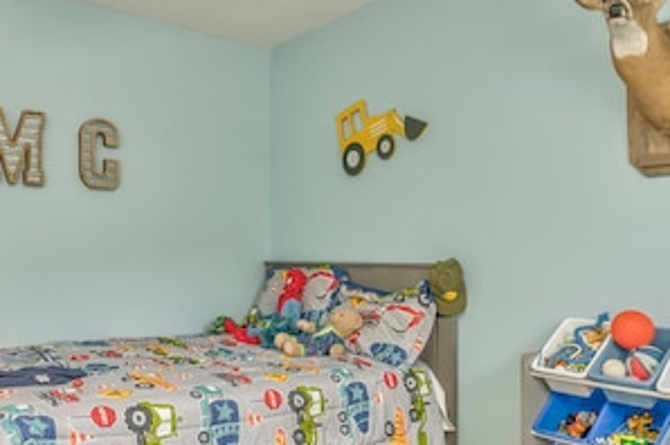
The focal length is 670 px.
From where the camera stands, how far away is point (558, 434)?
7.91ft

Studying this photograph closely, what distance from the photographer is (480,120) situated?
3.10 m

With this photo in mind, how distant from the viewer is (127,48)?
3752mm

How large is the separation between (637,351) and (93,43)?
3.03 m

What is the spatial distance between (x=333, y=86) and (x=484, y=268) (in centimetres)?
149

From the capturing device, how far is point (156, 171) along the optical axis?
3.86m

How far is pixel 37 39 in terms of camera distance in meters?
3.41

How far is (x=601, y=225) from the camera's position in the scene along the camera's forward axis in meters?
2.65

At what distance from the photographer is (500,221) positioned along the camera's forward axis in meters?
3.00

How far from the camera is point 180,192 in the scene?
13.0 feet

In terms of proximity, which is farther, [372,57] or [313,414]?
[372,57]

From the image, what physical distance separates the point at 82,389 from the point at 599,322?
1904 millimetres

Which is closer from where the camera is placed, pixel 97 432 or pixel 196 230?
pixel 97 432

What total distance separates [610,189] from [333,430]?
1.40 m

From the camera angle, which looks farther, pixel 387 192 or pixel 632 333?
pixel 387 192

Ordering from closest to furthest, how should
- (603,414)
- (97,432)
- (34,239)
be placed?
(97,432)
(603,414)
(34,239)

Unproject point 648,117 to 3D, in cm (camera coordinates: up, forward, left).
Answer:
(35, 235, -105)

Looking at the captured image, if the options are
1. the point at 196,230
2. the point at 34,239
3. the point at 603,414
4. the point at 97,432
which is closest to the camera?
the point at 97,432

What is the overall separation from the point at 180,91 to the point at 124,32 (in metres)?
0.46

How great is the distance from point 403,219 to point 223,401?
149cm

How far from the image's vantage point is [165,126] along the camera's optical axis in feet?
12.8

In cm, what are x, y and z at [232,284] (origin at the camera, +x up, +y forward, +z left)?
(-39, 416, 65)

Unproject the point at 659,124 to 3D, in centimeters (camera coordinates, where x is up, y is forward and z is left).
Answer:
(33, 234, -108)
